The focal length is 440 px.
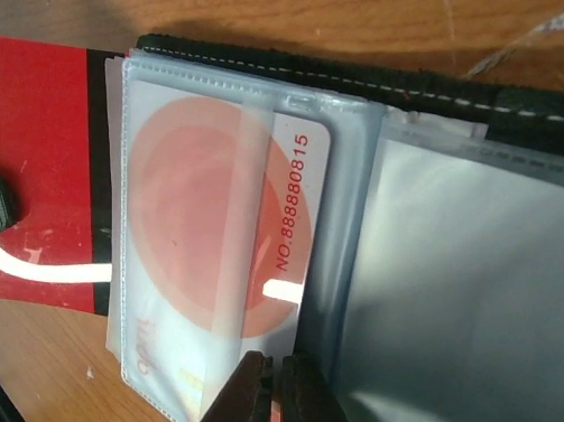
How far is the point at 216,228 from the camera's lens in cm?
9.4

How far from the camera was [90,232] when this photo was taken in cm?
13.3

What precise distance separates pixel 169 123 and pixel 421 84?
0.178ft

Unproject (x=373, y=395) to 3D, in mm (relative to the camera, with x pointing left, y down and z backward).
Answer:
(-17, 33, -79)

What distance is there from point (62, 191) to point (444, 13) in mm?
113

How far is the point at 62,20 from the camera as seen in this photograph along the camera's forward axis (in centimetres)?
15.7

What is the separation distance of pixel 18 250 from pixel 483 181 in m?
0.14

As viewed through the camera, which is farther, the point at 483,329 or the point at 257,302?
the point at 257,302

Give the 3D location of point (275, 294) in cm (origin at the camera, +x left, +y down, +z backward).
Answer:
(0.1, 1.7, -8.8)

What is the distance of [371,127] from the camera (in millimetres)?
72

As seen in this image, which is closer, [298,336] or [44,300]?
[298,336]

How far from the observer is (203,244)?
0.10 meters

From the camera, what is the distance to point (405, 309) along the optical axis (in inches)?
2.83

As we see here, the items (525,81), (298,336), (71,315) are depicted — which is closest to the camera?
(525,81)

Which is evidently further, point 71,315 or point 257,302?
point 71,315

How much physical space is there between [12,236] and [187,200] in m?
0.08

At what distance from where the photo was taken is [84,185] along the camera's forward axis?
12.9cm

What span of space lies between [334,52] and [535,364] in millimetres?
60

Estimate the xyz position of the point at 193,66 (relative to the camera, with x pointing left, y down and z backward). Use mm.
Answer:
(19, -30, -92)

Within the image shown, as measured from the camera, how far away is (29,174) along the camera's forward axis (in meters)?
0.13

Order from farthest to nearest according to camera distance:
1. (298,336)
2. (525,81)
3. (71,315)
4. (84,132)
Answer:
(71,315)
(84,132)
(298,336)
(525,81)

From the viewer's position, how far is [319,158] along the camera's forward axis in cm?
7.8

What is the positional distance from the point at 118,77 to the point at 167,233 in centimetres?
4.2
